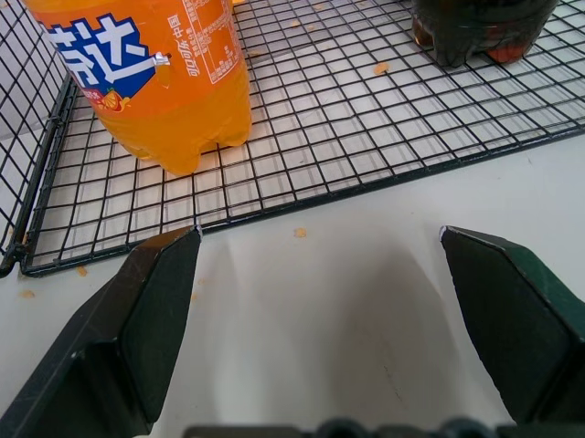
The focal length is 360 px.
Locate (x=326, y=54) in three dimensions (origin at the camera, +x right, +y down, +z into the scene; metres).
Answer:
(0.020, -0.095, 0.204)

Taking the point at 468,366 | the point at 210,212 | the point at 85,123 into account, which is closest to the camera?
the point at 468,366

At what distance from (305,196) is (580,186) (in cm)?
9.7

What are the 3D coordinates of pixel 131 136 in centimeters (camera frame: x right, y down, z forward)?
(-6.1, -3.2, 13.7)

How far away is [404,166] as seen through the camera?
0.141 metres

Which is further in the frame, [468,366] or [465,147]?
[465,147]

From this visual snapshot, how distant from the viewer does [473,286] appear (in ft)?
0.287

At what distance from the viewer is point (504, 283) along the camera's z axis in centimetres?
7.5

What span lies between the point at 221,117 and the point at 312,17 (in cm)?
14.1

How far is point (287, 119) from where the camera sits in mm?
171

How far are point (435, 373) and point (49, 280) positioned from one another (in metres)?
0.132

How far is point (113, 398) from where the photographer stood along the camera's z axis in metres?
0.063

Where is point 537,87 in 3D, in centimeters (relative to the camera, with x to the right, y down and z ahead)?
(11.1, -6.0, 16.1)

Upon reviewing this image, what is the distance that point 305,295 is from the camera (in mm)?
113

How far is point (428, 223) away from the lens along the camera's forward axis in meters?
0.124

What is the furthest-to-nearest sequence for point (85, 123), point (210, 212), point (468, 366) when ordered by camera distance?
point (85, 123), point (210, 212), point (468, 366)

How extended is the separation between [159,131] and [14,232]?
0.232ft

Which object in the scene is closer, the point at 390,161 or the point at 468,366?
the point at 468,366

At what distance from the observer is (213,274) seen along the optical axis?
0.122 m

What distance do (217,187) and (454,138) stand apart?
9.9 centimetres

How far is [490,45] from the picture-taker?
0.522ft

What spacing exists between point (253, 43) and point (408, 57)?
0.314 ft

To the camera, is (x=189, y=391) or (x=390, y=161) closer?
(x=189, y=391)
